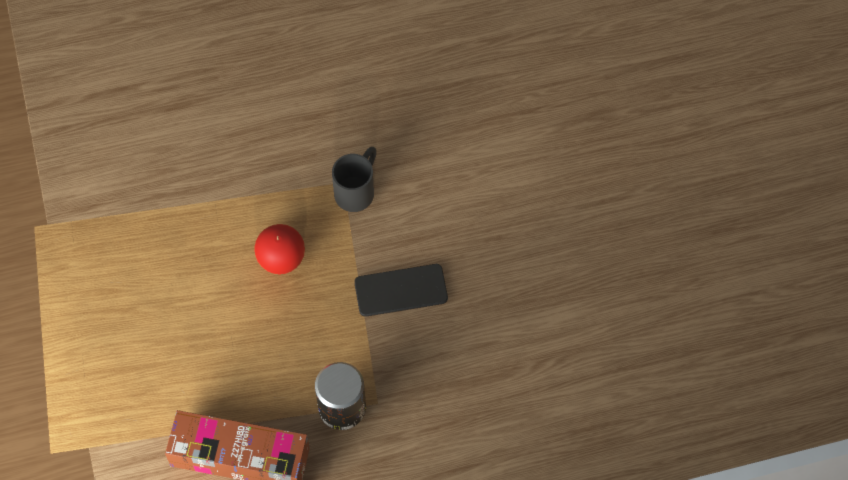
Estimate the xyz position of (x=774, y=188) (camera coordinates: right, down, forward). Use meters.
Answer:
(0.581, -0.085, 2.790)

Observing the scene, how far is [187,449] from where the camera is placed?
2.53 meters

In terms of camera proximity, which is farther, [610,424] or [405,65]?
[405,65]

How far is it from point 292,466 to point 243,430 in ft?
0.31

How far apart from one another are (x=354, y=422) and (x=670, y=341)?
52.0cm

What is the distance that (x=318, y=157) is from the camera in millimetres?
2812

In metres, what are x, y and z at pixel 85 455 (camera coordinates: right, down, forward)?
(-0.707, 0.450, 3.515)

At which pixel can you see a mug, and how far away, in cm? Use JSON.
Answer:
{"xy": [354, 180], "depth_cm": 278.9}

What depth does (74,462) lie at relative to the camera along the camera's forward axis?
11.512 feet

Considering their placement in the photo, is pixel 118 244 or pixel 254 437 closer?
pixel 254 437

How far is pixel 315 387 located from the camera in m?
2.53

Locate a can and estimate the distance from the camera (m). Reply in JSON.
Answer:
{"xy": [340, 395], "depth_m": 2.520}

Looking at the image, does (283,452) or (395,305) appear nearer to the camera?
(283,452)

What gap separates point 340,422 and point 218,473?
0.20 m

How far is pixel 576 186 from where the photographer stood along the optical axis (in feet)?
9.16

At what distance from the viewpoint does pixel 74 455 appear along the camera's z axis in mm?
3515

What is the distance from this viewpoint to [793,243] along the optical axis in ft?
9.02

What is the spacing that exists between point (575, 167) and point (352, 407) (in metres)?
0.59

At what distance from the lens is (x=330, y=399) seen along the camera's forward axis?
99.12 inches
